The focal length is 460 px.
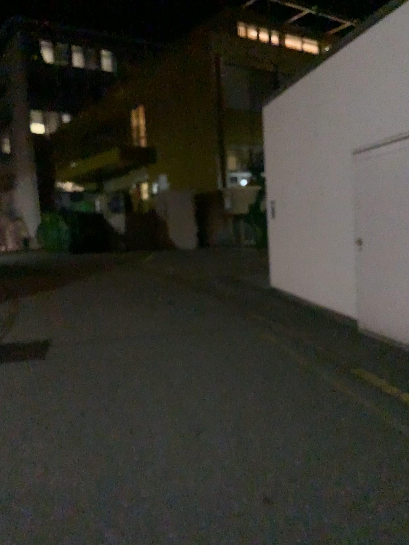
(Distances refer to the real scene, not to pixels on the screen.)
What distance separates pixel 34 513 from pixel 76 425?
0.94 meters

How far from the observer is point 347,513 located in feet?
7.49

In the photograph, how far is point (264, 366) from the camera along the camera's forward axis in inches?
176

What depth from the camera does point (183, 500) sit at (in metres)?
2.41

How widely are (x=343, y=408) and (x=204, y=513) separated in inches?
62.0

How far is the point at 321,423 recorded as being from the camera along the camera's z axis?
324 cm

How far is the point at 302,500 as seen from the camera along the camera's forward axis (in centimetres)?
238

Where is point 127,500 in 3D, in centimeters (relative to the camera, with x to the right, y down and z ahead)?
(-40, 123, 243)

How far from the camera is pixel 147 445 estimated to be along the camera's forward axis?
2.99 meters

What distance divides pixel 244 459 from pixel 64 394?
1.78 m

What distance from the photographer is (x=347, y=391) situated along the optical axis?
3793mm

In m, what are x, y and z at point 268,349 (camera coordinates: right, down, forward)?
(0.70, 0.89, 4.98)

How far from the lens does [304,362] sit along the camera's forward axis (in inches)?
179

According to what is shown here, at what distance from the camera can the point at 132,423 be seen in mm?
3295

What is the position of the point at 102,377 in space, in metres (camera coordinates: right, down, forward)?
(-0.93, 1.01, 4.24)
